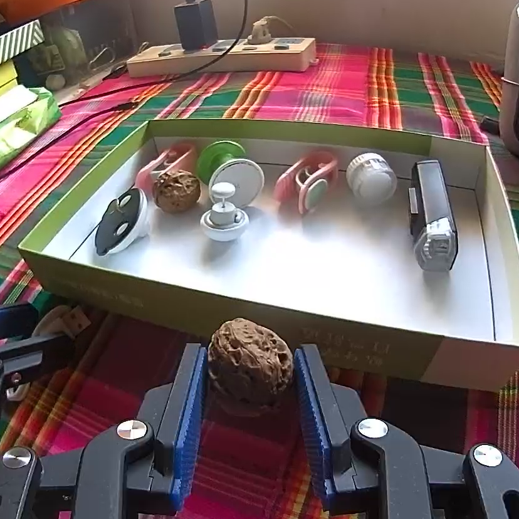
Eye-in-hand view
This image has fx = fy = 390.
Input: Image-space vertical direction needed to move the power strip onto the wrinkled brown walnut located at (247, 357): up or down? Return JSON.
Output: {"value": "down"}
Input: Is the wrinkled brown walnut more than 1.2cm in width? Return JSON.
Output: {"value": true}
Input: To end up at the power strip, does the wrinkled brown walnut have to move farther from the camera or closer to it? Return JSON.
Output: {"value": "farther"}
